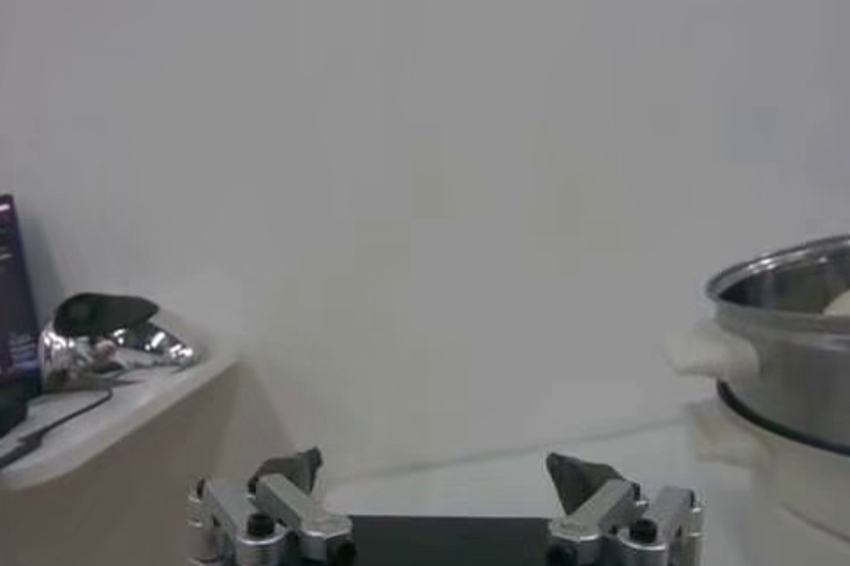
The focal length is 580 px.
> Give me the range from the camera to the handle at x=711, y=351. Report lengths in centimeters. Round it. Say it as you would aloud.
thirty-four centimetres
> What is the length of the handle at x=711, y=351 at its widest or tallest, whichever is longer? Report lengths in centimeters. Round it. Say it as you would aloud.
six centimetres
